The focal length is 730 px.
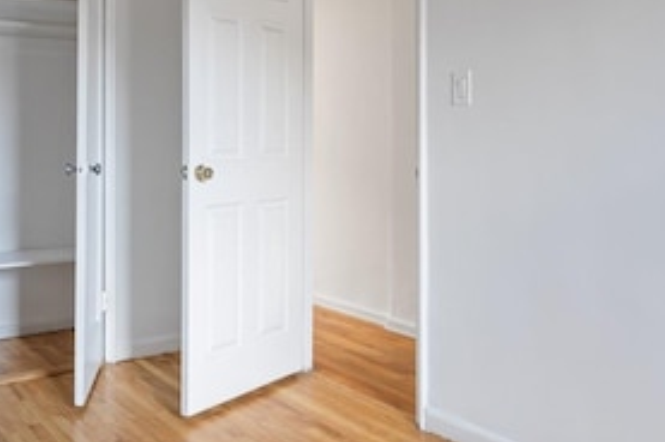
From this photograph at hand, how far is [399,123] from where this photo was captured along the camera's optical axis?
14.3 feet

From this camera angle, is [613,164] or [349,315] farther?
[349,315]

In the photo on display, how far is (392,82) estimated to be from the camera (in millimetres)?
4376

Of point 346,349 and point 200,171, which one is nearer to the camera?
point 200,171

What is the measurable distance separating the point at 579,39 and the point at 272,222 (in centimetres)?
154

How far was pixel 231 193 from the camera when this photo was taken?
305 centimetres

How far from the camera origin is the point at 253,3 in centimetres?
307

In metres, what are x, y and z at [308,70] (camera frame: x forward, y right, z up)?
(3.41, -0.12, 0.72)

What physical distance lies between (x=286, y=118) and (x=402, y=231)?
132cm

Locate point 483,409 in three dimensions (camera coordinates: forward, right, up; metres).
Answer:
(2.76, 0.53, -0.66)

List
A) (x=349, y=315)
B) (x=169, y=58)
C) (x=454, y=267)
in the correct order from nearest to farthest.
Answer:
(x=454, y=267)
(x=169, y=58)
(x=349, y=315)

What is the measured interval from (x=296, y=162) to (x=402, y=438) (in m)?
1.28

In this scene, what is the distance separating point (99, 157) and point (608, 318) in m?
2.15

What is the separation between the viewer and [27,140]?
4.01m

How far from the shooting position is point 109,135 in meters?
3.50

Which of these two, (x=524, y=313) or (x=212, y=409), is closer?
(x=524, y=313)

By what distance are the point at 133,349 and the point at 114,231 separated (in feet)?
2.06

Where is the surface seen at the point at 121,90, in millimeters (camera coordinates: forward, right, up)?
(3585, -1079, 669)

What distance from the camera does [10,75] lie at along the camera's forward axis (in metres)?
3.88

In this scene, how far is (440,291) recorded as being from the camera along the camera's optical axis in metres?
2.87

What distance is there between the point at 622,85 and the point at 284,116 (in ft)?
5.00

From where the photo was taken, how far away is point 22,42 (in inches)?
153

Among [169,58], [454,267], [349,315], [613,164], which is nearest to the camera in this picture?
[613,164]
